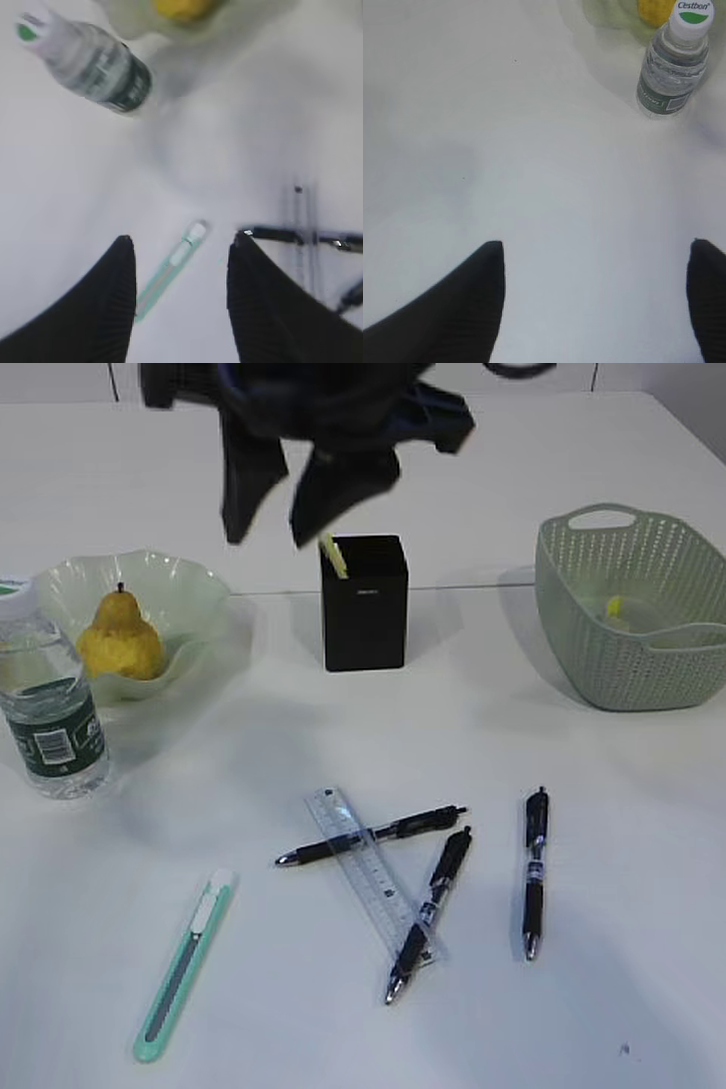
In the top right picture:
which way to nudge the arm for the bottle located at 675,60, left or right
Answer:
right
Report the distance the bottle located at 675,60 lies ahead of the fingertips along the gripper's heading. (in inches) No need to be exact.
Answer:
9
